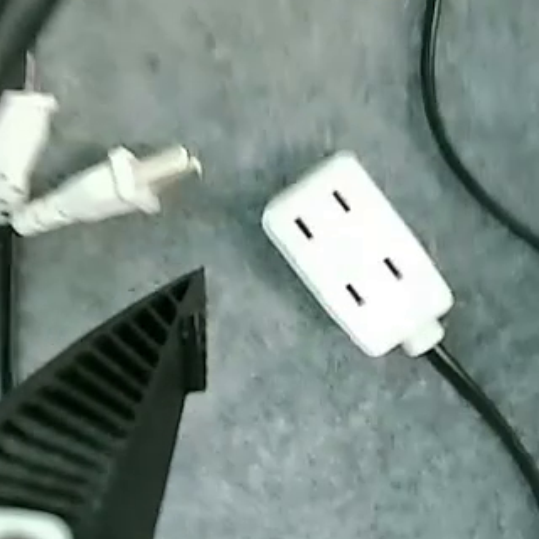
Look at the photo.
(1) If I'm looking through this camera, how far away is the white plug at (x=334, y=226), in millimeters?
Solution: 194 millimeters
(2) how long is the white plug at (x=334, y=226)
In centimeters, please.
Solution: 5.8 centimeters
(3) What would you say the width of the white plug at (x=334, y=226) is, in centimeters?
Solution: 3.0 centimeters
